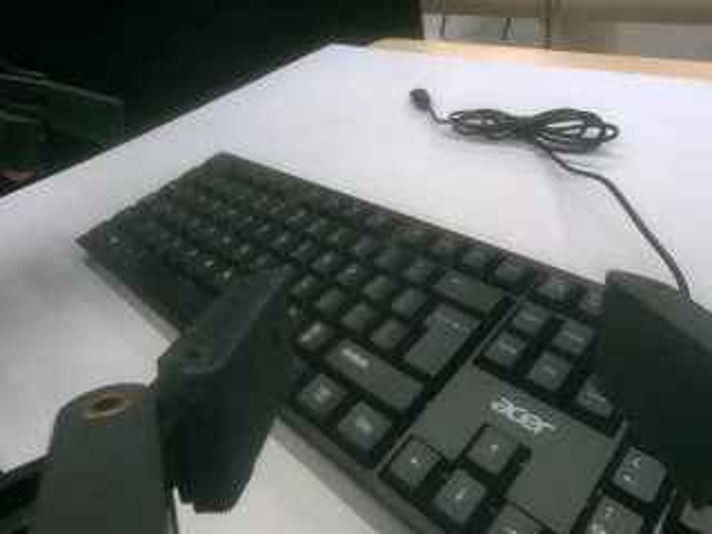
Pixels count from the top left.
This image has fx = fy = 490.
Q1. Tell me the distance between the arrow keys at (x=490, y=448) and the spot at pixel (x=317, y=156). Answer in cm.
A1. 29.9 cm

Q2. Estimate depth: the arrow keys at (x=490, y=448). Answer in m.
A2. 0.160 m

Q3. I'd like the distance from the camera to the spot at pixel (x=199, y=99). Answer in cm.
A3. 60.1 cm

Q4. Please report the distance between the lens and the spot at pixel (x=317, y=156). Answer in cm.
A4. 40.5 cm

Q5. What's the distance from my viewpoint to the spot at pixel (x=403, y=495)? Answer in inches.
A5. 6.2 in

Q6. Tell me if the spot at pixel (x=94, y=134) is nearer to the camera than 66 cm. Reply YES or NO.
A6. YES

